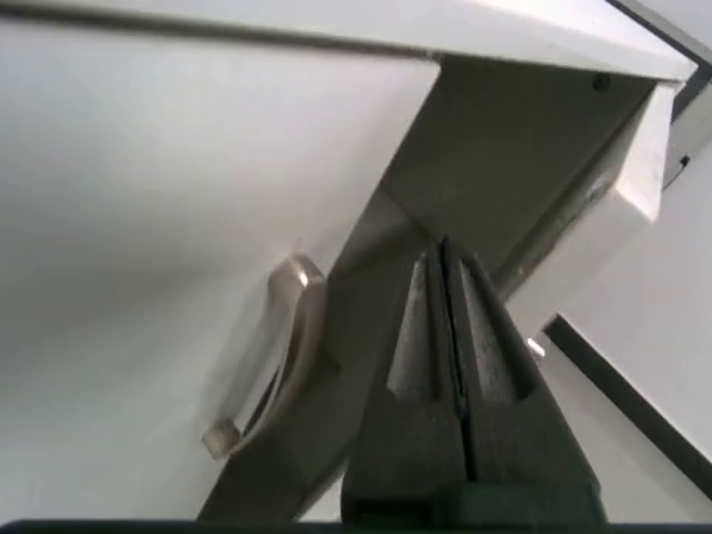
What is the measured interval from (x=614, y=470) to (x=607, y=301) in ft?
1.13

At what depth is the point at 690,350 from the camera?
2.882ft

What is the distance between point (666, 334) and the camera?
900mm

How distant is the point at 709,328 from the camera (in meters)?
0.84

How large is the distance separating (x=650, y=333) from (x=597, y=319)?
10.6 centimetres

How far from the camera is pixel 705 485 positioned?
36.71 inches

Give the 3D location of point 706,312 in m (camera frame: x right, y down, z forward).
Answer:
(0.661, 0.085, 0.840)

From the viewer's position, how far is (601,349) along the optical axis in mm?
997

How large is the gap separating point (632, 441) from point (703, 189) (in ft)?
1.81

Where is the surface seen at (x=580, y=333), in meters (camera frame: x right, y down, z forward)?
(0.497, 0.146, 1.018)

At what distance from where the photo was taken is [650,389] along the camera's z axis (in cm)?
95.4

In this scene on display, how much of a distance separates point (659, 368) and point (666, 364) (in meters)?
0.02

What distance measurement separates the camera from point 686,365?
0.89 m

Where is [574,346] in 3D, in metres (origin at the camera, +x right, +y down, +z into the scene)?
(0.493, 0.179, 1.037)

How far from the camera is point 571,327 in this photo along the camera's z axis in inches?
40.43

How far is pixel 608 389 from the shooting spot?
1.02m
